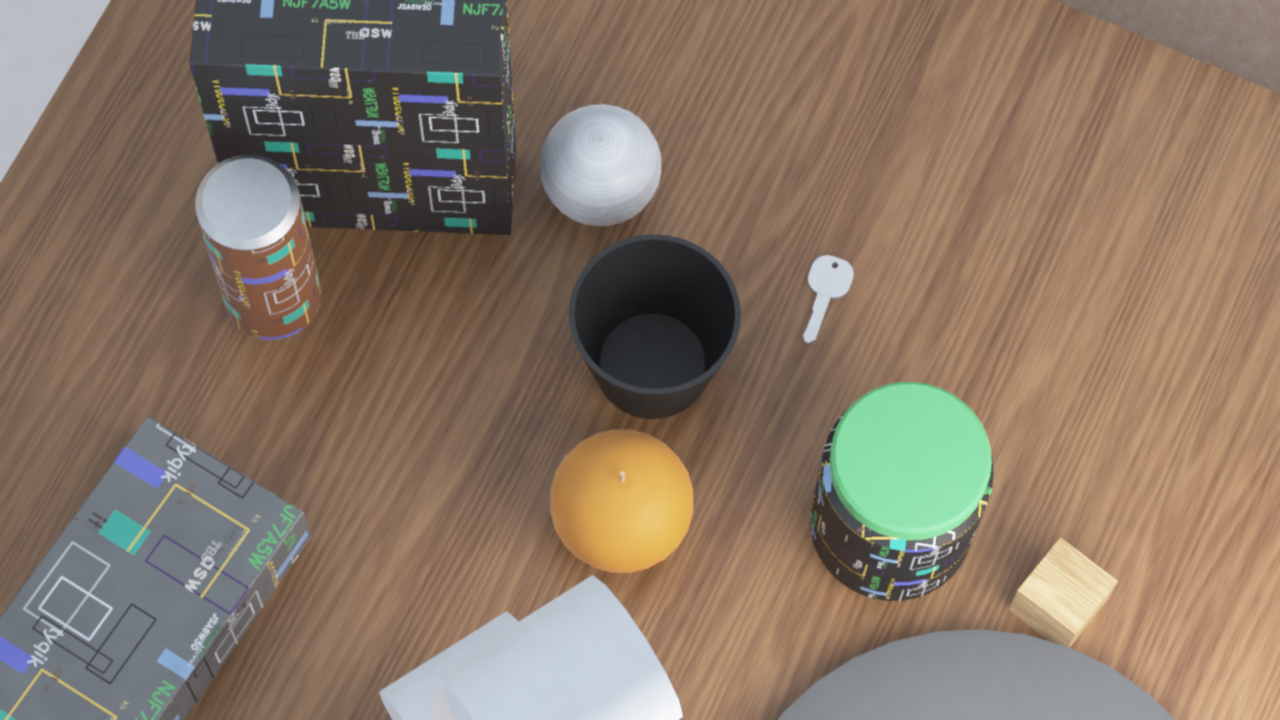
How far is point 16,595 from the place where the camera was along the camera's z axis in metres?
1.519

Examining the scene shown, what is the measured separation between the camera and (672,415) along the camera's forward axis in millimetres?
1606

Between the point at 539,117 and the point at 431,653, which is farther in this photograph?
the point at 539,117

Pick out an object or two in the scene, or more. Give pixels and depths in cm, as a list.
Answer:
- cup [654, 322]: 162.2 cm
- cube [1062, 594]: 153.6 cm

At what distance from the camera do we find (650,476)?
59.98 inches

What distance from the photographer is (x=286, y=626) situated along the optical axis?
156.2cm

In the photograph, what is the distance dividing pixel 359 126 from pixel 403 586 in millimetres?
247

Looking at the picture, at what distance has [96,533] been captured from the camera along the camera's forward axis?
1.531 meters

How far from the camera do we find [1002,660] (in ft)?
5.076

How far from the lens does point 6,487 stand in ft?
5.209

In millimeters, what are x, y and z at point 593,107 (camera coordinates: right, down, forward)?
(-25, -138, 1611)

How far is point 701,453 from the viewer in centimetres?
160.0

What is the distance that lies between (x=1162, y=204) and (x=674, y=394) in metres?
0.317

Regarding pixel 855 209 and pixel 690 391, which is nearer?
pixel 690 391

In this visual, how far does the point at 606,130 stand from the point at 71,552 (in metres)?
0.361

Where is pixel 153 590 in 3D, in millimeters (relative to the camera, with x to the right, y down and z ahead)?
(-250, 119, 1521)

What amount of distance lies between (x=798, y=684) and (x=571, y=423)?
18.9 centimetres
